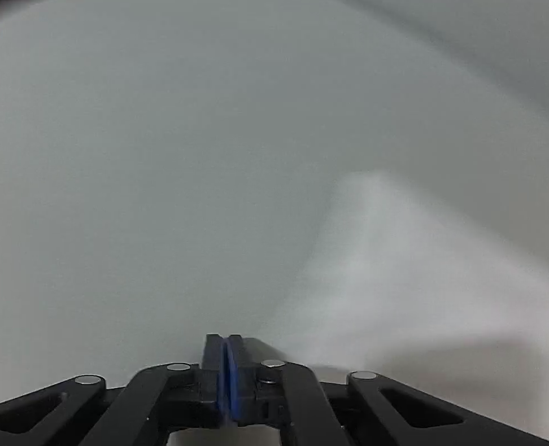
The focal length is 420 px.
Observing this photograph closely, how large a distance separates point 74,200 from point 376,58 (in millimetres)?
250

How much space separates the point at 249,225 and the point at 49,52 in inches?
7.72

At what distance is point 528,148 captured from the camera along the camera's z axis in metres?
0.29

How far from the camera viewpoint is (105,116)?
0.21 metres

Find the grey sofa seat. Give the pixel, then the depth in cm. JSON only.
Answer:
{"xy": [97, 165], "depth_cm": 18.9}

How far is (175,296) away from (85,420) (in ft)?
0.28

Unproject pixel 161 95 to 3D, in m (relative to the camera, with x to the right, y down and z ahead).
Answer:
(-0.064, -0.075, 0.230)

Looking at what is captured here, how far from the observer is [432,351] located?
0.527 feet

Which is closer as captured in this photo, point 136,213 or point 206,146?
point 136,213

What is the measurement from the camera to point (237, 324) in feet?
0.50

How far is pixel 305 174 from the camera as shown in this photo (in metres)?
0.21

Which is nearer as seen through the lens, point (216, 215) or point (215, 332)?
point (215, 332)

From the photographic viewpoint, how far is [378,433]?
73mm

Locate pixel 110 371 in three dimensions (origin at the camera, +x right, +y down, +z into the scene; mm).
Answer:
(-57, 52, 133)

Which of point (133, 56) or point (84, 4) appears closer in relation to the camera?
point (133, 56)

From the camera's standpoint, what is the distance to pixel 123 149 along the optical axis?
7.82 inches

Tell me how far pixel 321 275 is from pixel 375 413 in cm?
9.7

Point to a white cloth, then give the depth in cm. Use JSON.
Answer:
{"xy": [447, 278], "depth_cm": 18.6}

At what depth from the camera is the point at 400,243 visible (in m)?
0.19
